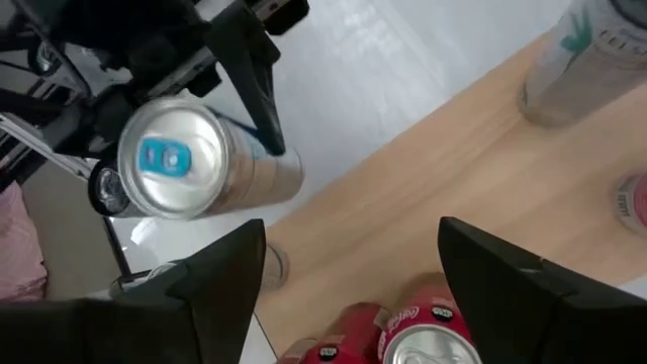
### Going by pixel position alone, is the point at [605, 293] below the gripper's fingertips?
Yes.

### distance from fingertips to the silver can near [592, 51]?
15.4cm.

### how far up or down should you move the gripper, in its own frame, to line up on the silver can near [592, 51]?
Up 6.0cm.

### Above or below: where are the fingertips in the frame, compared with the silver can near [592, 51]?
Below.

